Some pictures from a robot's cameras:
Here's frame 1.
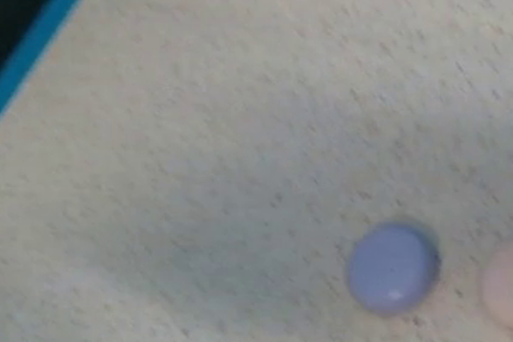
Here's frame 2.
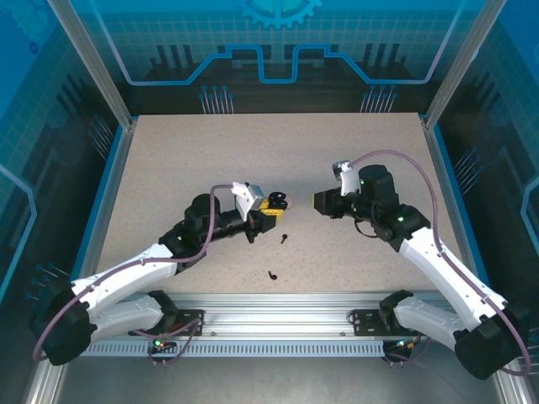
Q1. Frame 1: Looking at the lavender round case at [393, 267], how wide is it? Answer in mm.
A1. 52 mm or so.

